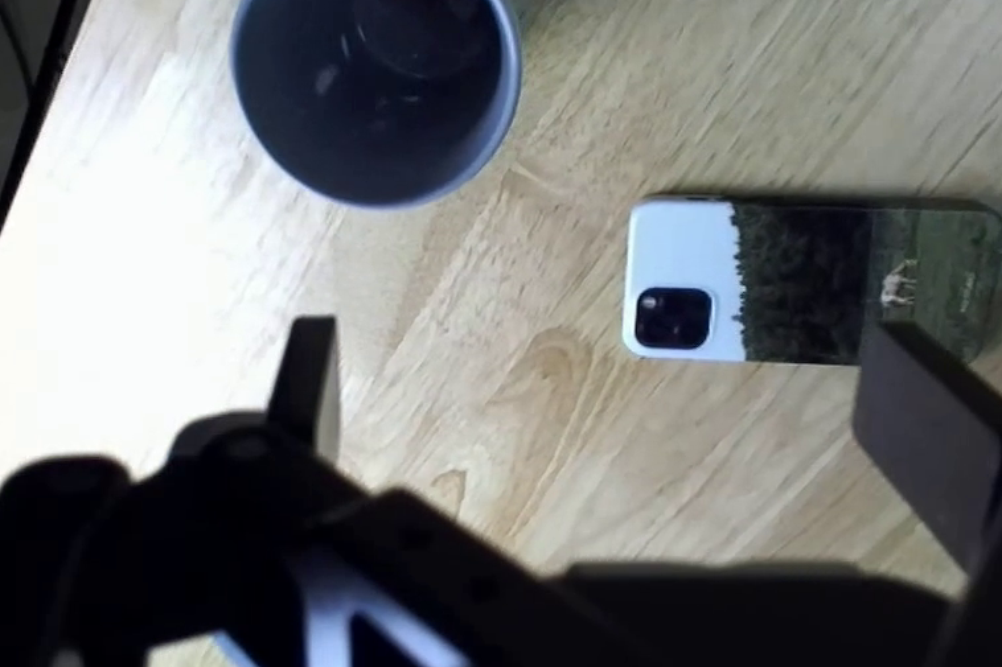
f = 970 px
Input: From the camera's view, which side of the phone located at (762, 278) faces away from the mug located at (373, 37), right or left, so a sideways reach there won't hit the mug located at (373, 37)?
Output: right
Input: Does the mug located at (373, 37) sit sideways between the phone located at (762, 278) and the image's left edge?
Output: yes
